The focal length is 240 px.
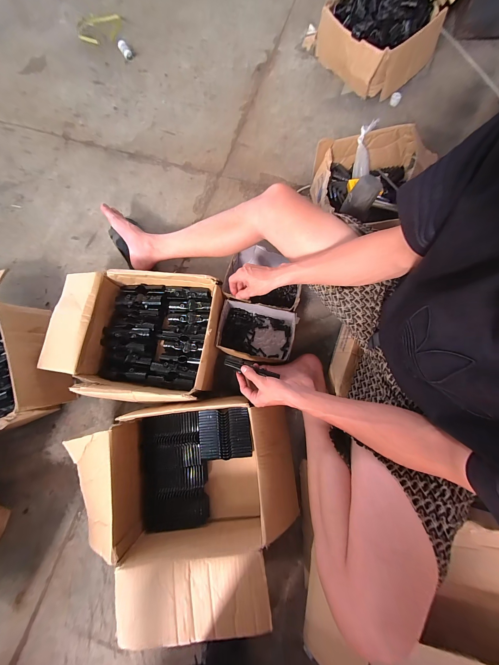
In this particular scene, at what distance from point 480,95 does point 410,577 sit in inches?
56.52

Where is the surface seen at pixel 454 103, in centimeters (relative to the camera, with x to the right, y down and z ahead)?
(76.0, -85.2, 89.5)

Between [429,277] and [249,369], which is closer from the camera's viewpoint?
[429,277]

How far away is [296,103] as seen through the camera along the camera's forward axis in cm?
89.6

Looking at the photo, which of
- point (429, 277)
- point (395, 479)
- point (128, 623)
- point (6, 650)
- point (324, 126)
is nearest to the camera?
point (429, 277)

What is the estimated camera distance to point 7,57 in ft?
3.204

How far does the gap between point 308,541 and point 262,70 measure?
5.161 ft

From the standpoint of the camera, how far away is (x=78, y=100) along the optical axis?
0.937 meters

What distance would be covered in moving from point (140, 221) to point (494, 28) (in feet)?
4.768

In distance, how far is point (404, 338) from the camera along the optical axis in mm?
351

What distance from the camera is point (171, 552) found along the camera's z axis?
1.621ft

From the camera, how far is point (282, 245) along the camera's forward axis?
21.95 inches

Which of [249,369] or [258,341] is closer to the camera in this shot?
[249,369]

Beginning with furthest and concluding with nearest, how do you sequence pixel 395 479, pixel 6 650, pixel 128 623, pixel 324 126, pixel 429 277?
1. pixel 324 126
2. pixel 6 650
3. pixel 128 623
4. pixel 395 479
5. pixel 429 277

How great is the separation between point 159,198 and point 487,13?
4.351 feet

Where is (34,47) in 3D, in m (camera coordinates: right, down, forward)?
(-0.893, -1.184, 1.001)

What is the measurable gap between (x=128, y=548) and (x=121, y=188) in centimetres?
104.3

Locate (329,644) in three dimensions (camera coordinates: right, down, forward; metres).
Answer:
(0.142, 0.554, 0.427)

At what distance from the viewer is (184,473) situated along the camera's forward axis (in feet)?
2.019

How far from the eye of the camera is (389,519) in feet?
1.146

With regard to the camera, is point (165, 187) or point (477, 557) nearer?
point (477, 557)

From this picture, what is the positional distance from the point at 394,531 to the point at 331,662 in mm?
297

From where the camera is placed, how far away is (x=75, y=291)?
0.641 metres
